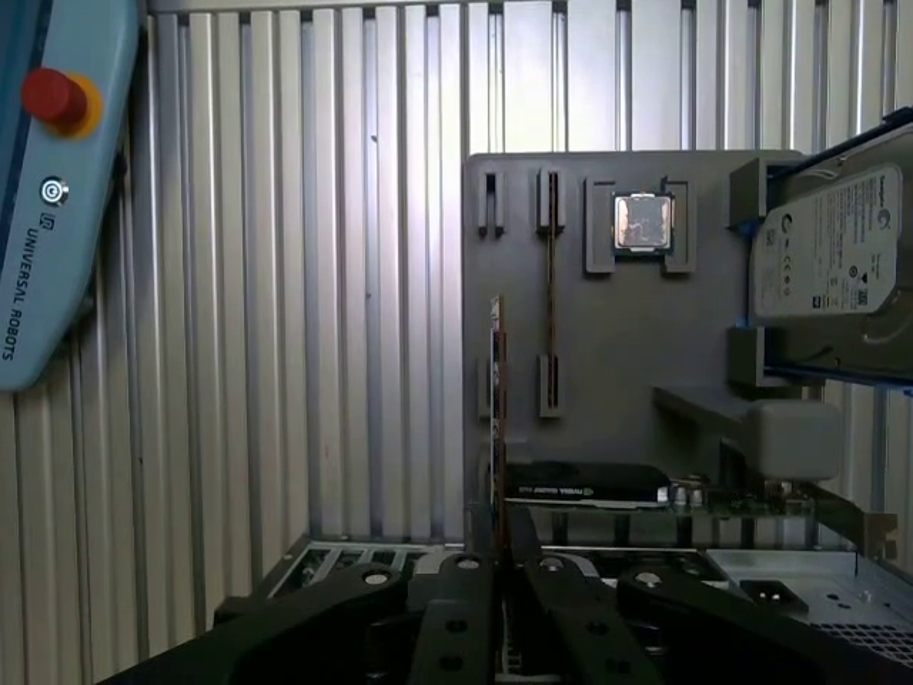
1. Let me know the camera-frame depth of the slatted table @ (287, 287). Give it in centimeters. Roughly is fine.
36 cm.
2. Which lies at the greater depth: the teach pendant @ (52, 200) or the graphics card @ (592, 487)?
The teach pendant.
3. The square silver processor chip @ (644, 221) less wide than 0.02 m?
Nope.
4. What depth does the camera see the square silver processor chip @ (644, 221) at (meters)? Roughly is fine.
0.33 m.
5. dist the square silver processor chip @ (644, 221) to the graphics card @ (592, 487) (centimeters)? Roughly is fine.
16 cm.
